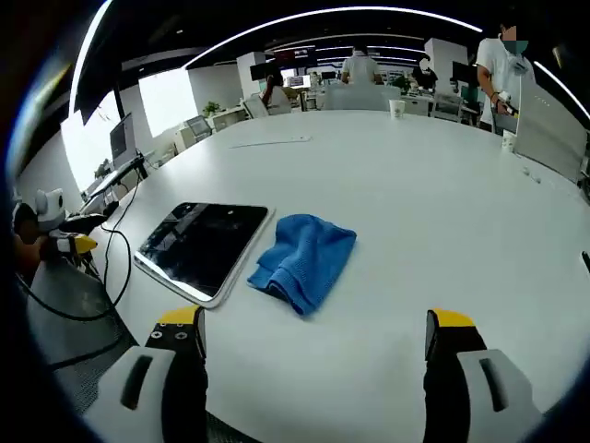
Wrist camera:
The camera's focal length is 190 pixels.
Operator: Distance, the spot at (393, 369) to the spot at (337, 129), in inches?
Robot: 25.9
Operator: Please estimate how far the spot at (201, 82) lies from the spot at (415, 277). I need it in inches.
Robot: 238.6
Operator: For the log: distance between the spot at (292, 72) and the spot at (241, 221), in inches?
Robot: 131.0
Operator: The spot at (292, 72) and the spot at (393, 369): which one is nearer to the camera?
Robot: spot at (393, 369)
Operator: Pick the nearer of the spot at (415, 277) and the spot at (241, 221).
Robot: spot at (415, 277)
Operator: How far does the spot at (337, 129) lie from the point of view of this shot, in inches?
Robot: 23.6
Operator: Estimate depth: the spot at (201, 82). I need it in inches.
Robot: 143.8
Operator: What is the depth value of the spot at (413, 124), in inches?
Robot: 25.1
